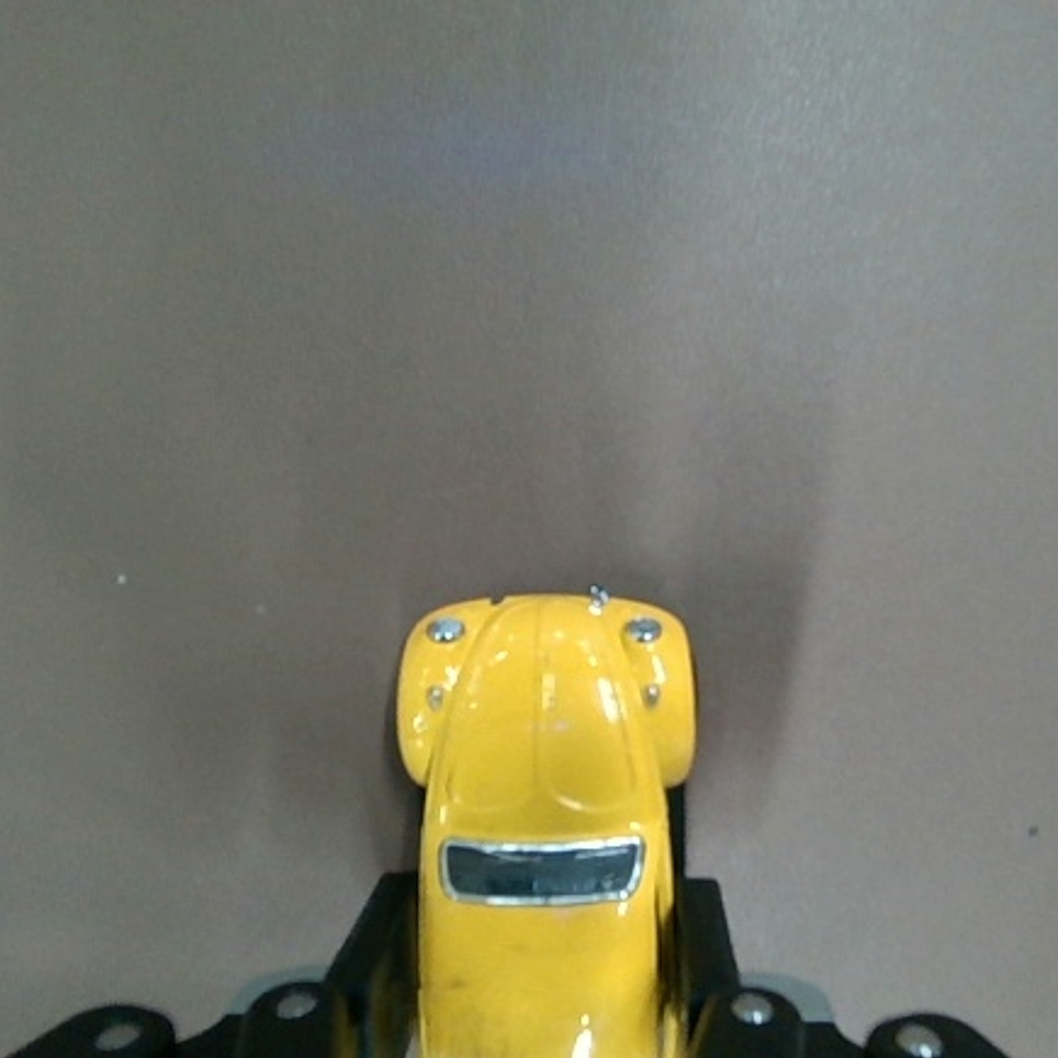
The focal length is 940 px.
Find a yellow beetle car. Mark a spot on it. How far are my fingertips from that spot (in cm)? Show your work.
Where the fingertips would meet: at (554, 930), depth ≈ 16.4 cm
Yellow beetle car: at (543, 706), depth ≈ 14.0 cm
Ahead = object depth - fingertip depth = 14.0 - 16.4 = -2.4 cm
Right of the fingertips ≈ 0.0 cm
Down from the fingertips ≈ -4.2 cm
Total distance = √(ahead² + right² + down²) = √((-2.4)² + 0.0² + (-4.2)²) = 4.8 cm
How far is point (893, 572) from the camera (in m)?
0.167
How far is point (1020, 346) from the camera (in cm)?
16.5
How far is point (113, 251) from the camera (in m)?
0.154
